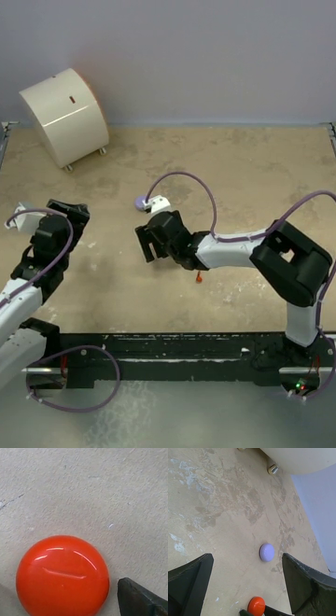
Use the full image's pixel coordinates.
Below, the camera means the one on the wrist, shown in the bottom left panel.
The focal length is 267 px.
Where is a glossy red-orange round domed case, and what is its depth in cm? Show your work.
Pixel: (62, 581)
Opposite edges: (15, 582), (109, 582)
Apparent size = 109 - 15 = 94 px
True size ≈ 5.0 cm
Distance = focal length × true size / apparent size = 267 × 5.0 / 94 = 14.2 cm
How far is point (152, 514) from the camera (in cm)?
15.0
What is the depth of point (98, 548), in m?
0.152
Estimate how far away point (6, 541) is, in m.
0.154
